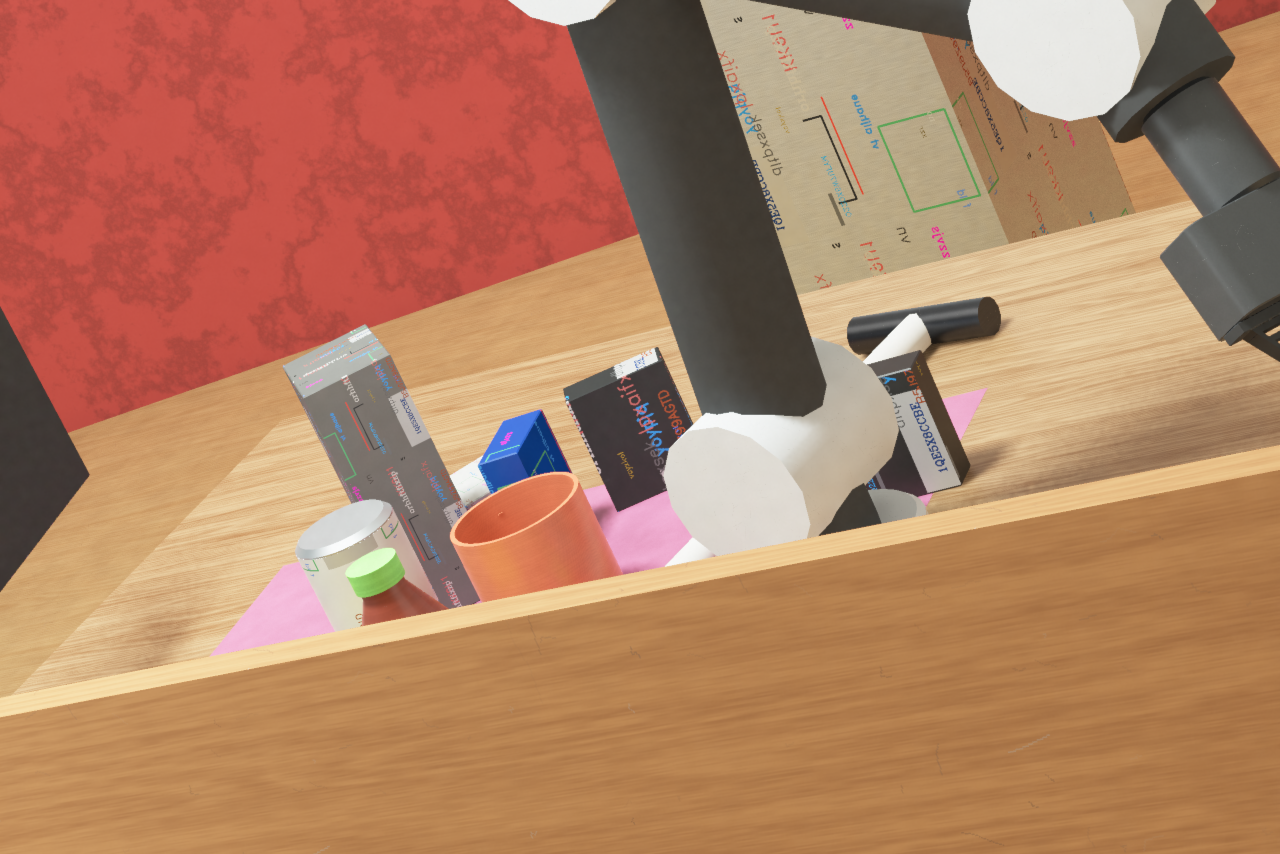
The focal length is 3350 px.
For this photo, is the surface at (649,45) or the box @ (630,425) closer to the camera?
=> The surface at (649,45)
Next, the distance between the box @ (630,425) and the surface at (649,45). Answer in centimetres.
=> 47cm
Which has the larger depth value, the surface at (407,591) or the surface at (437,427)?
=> The surface at (437,427)
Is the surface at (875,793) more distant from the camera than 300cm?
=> No
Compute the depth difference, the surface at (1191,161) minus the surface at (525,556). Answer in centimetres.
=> -34cm
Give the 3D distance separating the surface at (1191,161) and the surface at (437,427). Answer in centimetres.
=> 97cm
